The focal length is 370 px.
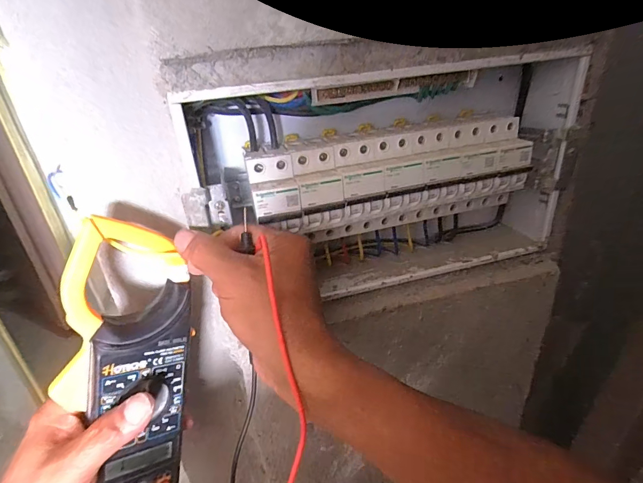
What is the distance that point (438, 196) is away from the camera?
1.081 ft

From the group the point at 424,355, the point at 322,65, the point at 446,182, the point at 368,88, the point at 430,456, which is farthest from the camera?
the point at 424,355

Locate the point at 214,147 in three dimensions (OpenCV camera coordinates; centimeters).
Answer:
(-9.5, -8.4, 33.2)

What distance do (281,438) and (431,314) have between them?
0.20m

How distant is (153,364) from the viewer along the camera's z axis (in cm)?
27.5

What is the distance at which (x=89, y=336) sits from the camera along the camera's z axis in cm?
25.5

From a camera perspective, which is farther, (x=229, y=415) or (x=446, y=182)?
(x=229, y=415)

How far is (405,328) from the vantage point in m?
0.37

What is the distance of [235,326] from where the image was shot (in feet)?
0.76

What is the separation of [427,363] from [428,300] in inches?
3.25

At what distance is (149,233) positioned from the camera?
30.5cm

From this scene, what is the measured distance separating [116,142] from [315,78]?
150mm

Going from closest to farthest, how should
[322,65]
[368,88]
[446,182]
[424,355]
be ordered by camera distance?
[322,65], [368,88], [446,182], [424,355]

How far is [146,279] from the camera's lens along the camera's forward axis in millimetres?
316

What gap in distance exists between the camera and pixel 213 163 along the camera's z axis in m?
0.34

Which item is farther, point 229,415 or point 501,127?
point 229,415

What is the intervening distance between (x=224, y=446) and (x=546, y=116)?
49.5 cm

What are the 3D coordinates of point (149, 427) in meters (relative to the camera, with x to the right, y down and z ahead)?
(-0.132, 0.143, 0.285)

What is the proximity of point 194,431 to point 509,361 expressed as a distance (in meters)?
0.37

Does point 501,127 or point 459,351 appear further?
point 459,351

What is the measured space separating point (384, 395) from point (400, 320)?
15.0 centimetres

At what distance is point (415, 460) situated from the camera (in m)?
0.22

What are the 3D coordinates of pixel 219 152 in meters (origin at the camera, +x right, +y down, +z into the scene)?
(-0.092, -0.080, 0.336)
